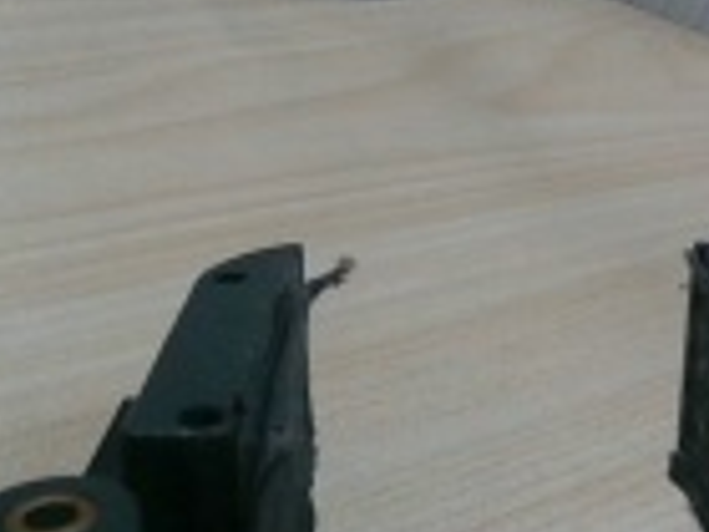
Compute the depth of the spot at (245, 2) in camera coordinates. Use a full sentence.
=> From the lens, the spot at (245, 2) is about 25.4 centimeters away.
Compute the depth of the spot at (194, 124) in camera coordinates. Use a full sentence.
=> From the lens, the spot at (194, 124) is about 21.5 centimeters away.
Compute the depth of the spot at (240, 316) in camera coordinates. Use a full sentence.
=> From the lens, the spot at (240, 316) is about 8.9 centimeters away.
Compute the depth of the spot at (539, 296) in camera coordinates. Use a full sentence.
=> From the lens, the spot at (539, 296) is about 20.0 centimeters away.
